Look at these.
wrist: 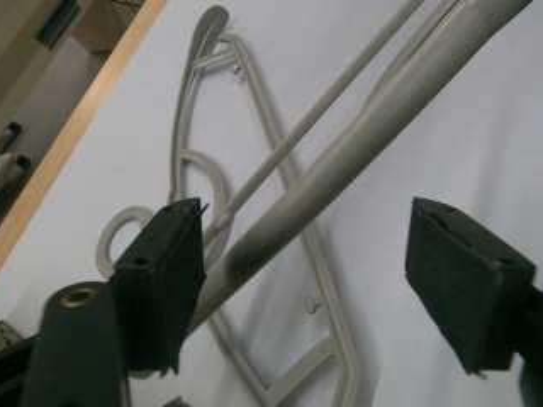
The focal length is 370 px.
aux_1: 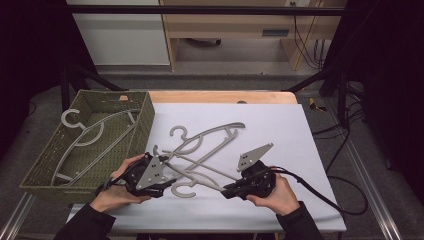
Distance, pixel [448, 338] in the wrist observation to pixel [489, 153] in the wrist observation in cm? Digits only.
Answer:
17.1
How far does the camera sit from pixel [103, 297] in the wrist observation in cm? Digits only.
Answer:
6.8
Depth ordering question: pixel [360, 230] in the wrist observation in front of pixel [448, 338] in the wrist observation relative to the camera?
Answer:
No
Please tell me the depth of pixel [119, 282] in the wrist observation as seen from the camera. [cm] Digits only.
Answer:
7.3
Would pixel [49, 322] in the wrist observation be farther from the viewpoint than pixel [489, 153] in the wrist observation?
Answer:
No
